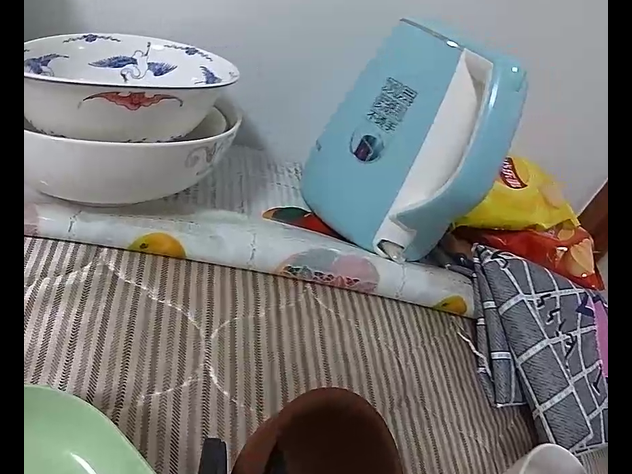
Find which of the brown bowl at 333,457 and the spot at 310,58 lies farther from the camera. The spot at 310,58 is further.
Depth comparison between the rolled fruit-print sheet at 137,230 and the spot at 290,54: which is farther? The spot at 290,54, it's more distant.
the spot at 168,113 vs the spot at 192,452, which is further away The spot at 168,113 is further.
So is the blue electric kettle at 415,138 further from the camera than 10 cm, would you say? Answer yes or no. Yes
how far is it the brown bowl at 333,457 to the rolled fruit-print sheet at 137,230 Best guess: 19.7 cm.
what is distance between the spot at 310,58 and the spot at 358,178 15.3 cm
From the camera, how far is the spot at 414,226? I'd estimate 32.3 cm.
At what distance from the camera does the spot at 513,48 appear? Roughly 42.1 cm from the viewpoint.
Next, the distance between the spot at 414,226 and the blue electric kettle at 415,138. Just about 6.8 cm.
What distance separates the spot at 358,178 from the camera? Somewhere near 34.0 cm.
